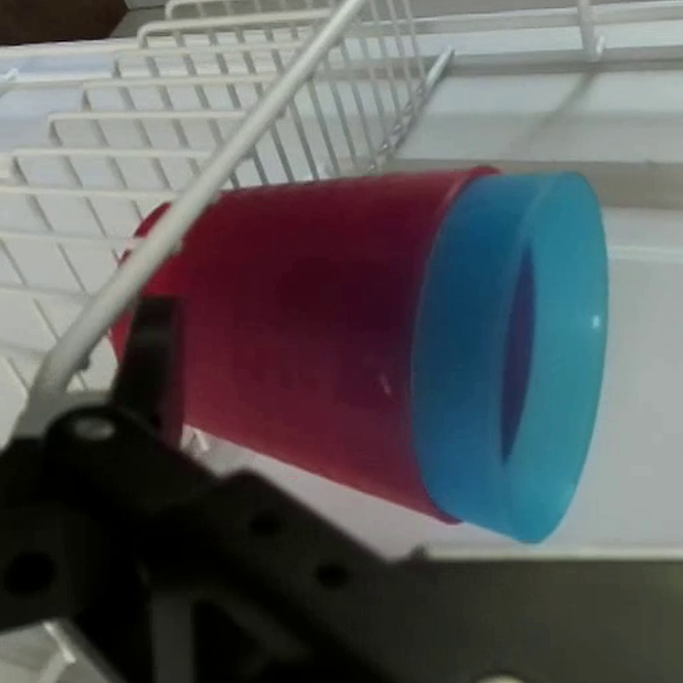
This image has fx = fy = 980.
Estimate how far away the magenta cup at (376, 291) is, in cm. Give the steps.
Real size ≈ 6.5 cm
Edge pixels: (361, 491), (385, 175)
Apparent size = √((385 − 361)² + (491 − 175)²) = 317 px
Depth = focal length × real size ÷ apparent size = 980 × 6.5 ÷ 317 = 20.1 cm
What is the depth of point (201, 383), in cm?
21.5
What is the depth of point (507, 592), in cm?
8.8
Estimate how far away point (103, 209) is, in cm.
41.8
